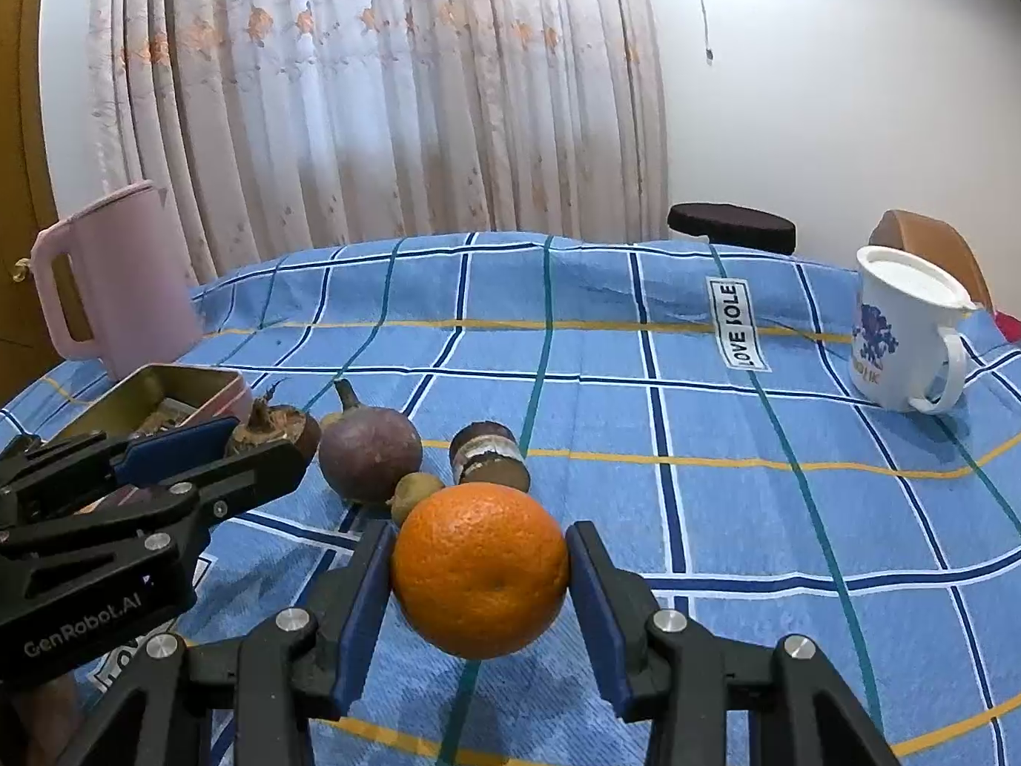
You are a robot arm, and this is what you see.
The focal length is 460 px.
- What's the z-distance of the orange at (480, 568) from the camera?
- 0.100 metres from the camera.
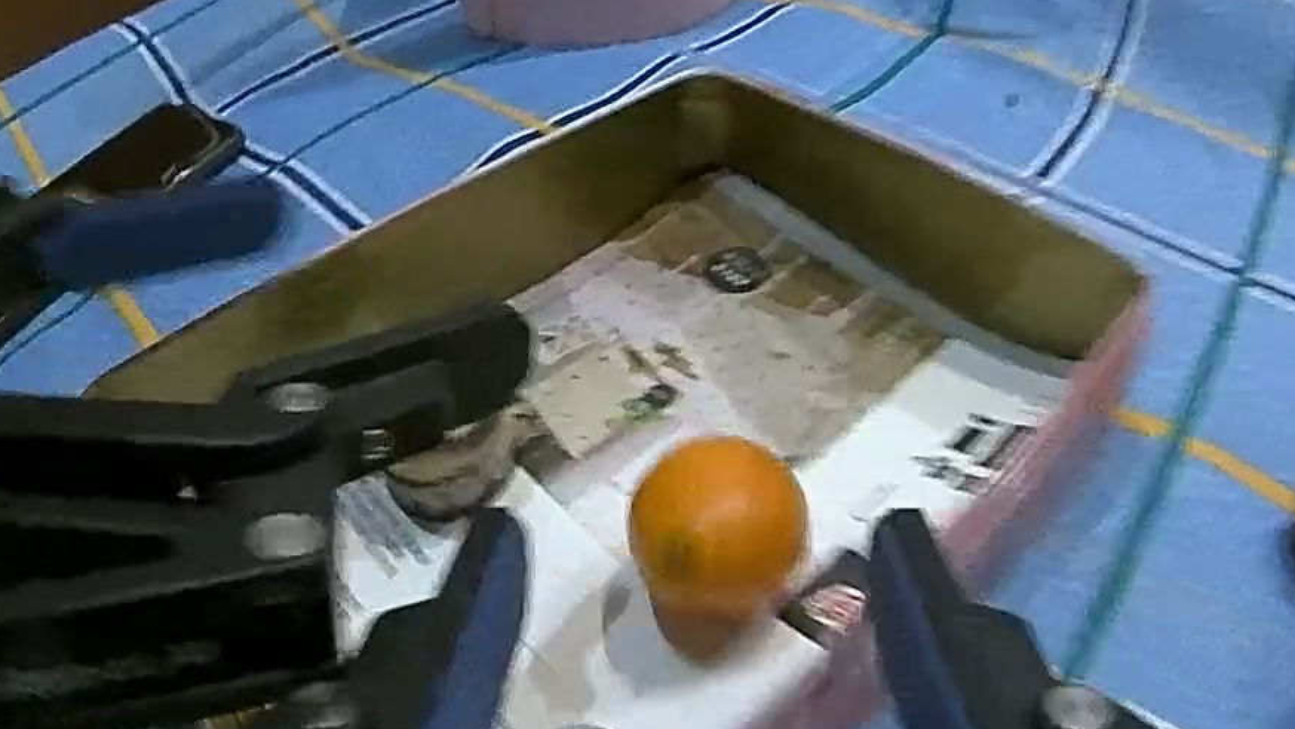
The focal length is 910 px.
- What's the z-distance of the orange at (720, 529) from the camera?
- 0.150 metres from the camera.
